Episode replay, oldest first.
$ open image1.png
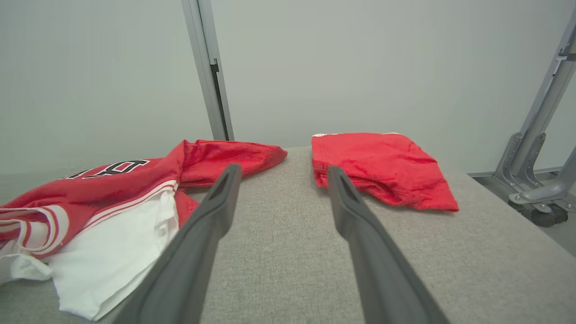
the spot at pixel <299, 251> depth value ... 21.4 cm.
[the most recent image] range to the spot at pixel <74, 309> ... 16.5 cm.
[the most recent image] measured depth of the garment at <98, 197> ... 24.4 cm.
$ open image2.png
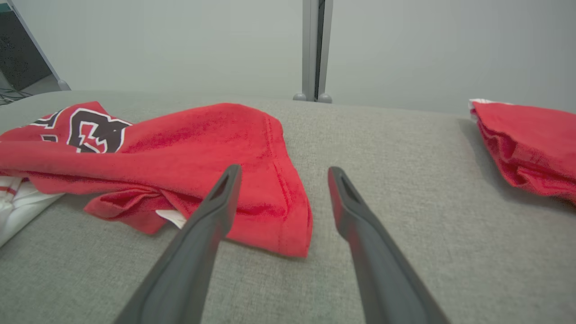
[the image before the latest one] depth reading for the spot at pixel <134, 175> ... 25.6 cm.
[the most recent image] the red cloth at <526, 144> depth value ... 16.3 cm.
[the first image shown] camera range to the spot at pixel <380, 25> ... 57.3 cm.
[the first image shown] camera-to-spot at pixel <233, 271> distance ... 19.9 cm.
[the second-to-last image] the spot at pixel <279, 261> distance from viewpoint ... 20.6 cm.
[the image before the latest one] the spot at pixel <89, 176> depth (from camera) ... 25.7 cm.
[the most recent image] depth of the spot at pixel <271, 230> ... 14.6 cm.
